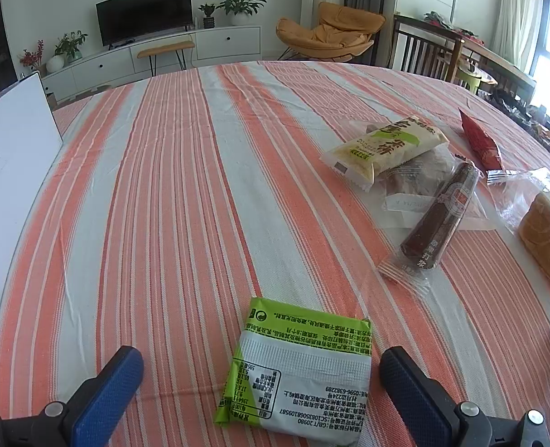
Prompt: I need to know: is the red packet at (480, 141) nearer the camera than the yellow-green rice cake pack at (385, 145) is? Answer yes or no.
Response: No

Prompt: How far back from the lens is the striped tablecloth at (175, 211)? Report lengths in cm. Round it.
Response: It's about 17 cm away.

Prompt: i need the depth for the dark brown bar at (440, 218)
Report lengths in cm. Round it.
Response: About 14 cm.

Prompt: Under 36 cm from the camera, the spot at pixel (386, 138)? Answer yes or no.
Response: Yes

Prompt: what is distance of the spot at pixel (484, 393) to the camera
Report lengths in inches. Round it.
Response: I'd say 4 in.

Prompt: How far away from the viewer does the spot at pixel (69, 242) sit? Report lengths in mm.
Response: It's roughly 146 mm from the lens.

